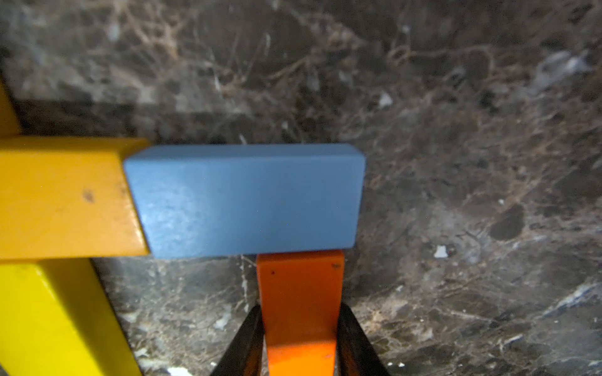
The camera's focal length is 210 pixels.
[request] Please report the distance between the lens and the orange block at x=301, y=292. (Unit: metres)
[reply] 0.078 m.
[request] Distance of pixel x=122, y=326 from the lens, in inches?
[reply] 3.5 in.
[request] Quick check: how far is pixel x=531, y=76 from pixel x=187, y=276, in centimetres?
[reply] 13.5 cm.
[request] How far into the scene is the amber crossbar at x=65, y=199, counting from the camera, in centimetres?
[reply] 5.2 cm.
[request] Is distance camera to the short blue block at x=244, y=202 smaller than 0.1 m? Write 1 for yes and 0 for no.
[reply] 1
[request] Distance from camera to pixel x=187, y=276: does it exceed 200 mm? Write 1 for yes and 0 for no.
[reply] 0
